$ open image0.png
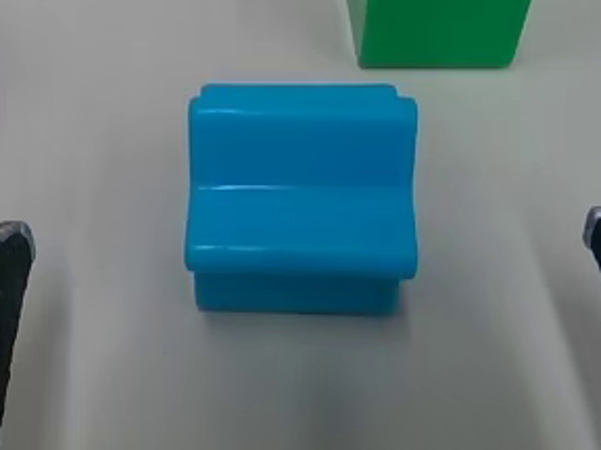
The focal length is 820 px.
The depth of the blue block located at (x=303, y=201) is 11.3 centimetres.
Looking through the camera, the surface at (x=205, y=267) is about 10.9 centimetres away.
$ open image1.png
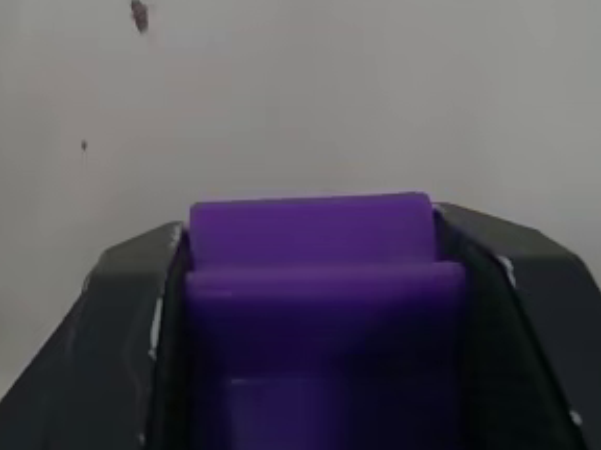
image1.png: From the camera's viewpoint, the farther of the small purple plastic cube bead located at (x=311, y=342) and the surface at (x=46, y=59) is the surface at (x=46, y=59).
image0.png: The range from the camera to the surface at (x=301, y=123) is 10.9 centimetres.
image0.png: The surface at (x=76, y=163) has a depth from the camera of 14.1 centimetres.
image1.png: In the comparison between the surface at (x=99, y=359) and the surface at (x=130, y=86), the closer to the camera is the surface at (x=99, y=359).
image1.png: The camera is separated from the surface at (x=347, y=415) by 8.4 centimetres.
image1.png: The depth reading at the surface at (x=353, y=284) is 8.1 centimetres.
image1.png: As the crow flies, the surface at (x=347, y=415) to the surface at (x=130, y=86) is 7.7 centimetres.
